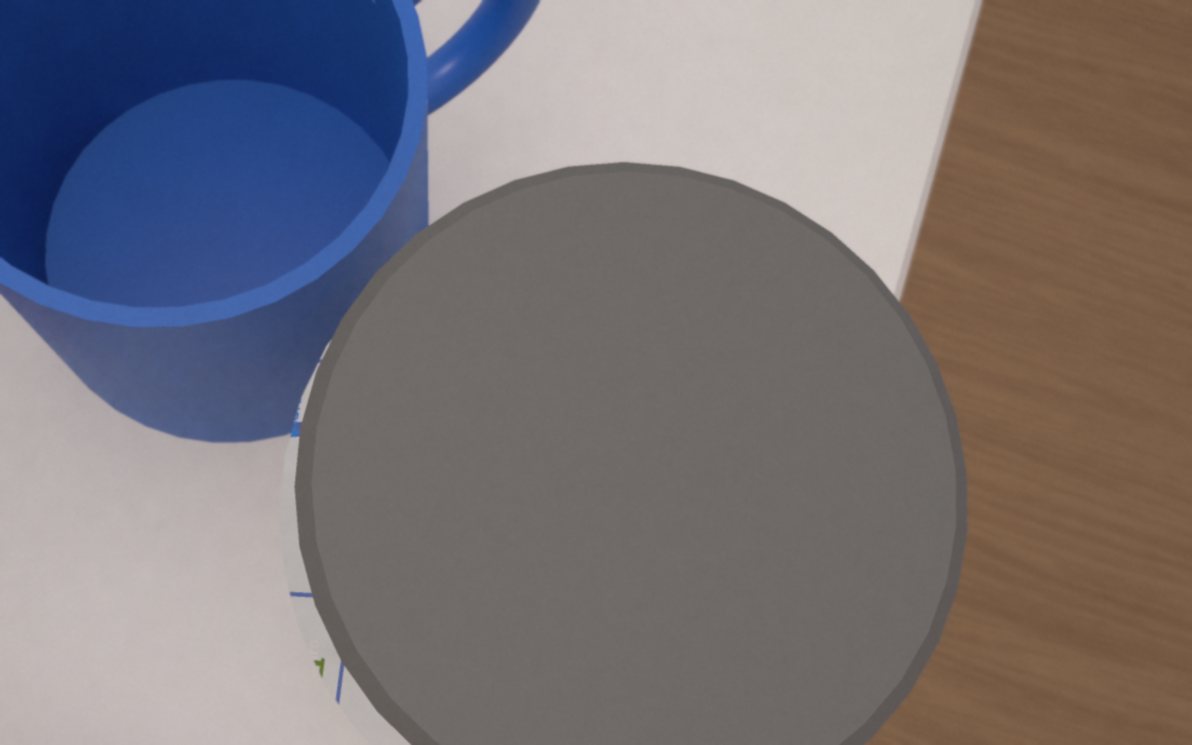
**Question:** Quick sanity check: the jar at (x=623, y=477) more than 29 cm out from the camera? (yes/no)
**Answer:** No

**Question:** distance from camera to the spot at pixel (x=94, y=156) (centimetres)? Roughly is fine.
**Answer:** 32

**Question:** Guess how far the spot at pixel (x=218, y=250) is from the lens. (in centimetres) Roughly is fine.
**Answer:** 32

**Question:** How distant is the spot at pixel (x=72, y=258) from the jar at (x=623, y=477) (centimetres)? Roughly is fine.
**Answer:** 18

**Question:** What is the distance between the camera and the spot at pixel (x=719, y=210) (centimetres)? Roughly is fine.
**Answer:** 18

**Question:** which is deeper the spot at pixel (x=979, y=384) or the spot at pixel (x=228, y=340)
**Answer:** spot at pixel (x=979, y=384)

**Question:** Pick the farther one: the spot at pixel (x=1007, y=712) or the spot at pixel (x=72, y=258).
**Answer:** spot at pixel (x=1007, y=712)

